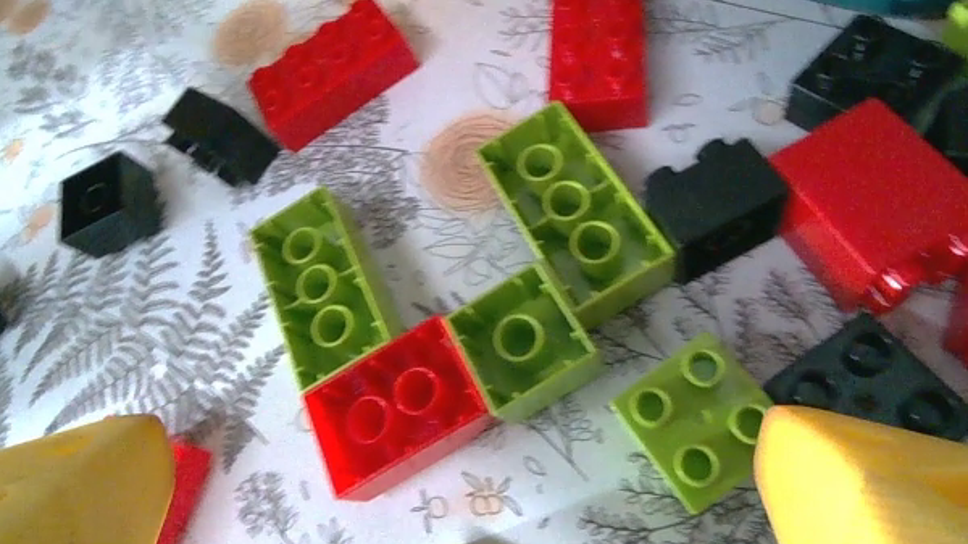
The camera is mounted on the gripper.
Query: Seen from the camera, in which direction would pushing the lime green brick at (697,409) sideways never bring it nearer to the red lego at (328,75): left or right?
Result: right
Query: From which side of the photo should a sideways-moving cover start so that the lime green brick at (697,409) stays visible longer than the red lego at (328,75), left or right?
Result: left
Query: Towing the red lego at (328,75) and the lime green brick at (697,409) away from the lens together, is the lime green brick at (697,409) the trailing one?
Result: yes
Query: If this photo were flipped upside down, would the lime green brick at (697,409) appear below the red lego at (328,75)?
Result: no
